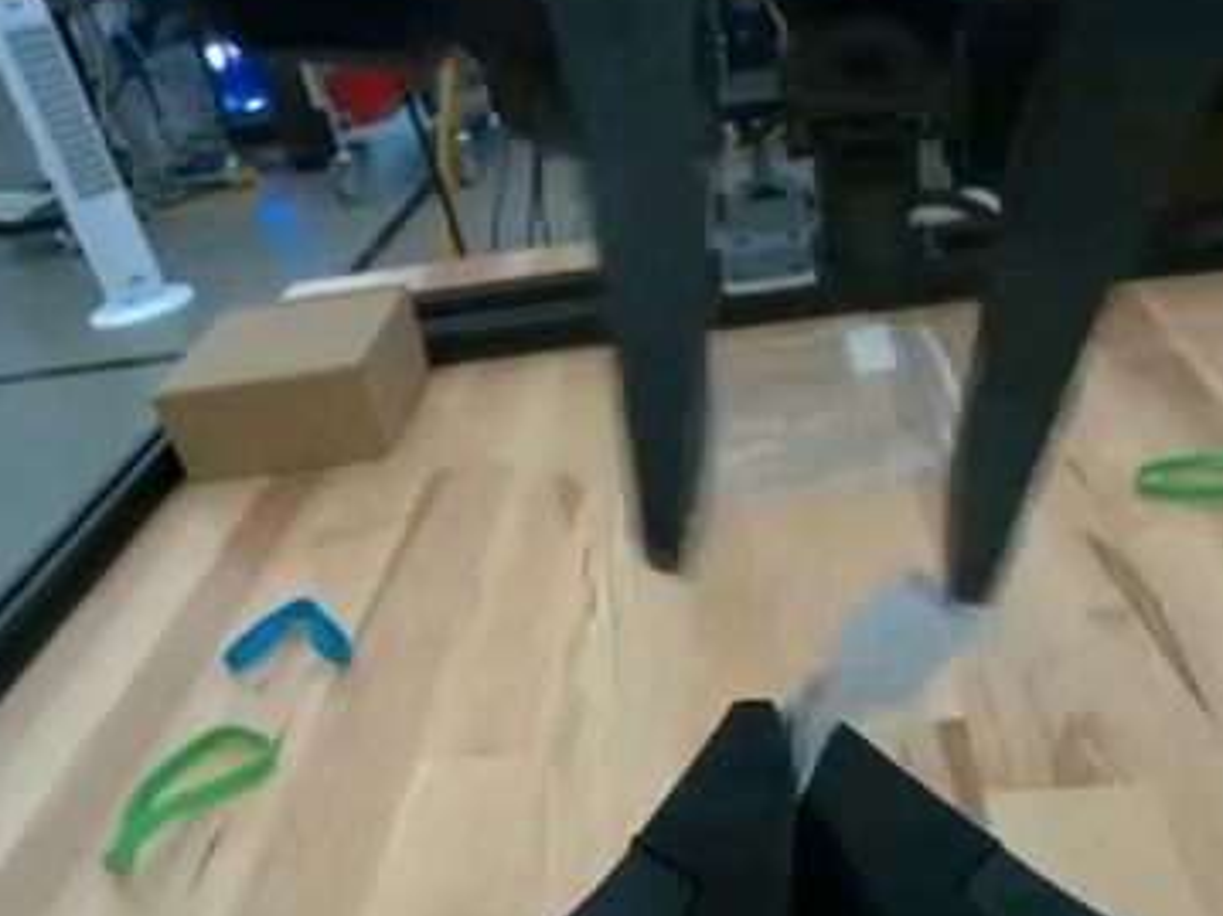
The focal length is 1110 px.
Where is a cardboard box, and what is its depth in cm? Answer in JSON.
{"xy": [287, 396], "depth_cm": 52.7}
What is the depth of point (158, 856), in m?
0.342
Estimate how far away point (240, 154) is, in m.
3.771
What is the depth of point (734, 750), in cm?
9.3
